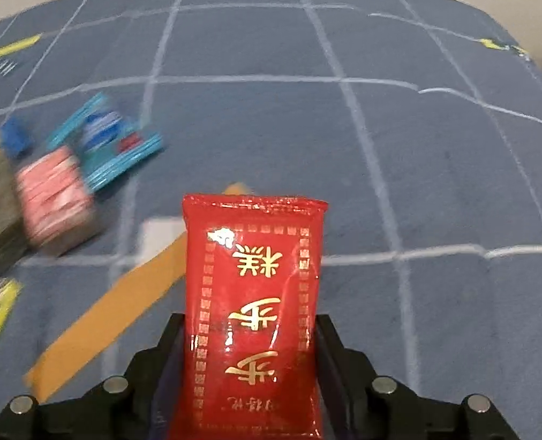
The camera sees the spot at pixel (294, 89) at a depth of 19.8 centimeters.
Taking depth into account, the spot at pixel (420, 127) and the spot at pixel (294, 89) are 8.4 centimeters apart.
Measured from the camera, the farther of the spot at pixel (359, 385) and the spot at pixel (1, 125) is the spot at pixel (1, 125).
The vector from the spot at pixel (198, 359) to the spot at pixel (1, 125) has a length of 22.9 centimeters.
